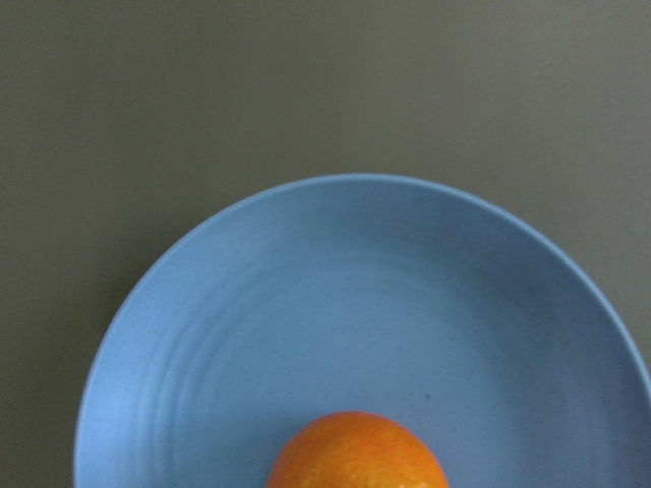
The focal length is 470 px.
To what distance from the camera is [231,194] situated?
0.732 ft

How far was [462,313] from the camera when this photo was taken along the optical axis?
0.660 ft

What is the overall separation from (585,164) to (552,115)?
0.03 m

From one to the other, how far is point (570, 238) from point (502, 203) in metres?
0.03

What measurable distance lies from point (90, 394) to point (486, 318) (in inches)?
6.61

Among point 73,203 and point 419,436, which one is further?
point 73,203

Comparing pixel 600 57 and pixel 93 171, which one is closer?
pixel 600 57

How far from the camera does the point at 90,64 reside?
23.7 centimetres

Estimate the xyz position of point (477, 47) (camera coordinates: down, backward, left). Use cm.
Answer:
(-8.9, -21.4, -6.9)

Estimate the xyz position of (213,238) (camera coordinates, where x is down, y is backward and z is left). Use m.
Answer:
(-0.002, -0.197, 0.048)

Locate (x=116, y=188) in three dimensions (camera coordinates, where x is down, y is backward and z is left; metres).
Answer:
(-0.026, -0.230, 0.103)

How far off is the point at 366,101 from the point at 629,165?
11.8 cm

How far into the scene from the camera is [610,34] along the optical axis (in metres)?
0.21

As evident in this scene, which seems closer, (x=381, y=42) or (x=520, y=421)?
(x=520, y=421)

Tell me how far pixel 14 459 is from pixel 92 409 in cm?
7.1

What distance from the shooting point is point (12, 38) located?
0.24 m

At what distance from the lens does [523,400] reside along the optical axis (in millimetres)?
196

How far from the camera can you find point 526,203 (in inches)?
8.13

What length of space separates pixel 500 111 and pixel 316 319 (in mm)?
125

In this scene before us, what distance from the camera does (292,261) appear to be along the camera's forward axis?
20.8 cm

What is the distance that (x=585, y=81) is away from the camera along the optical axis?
20.8 cm
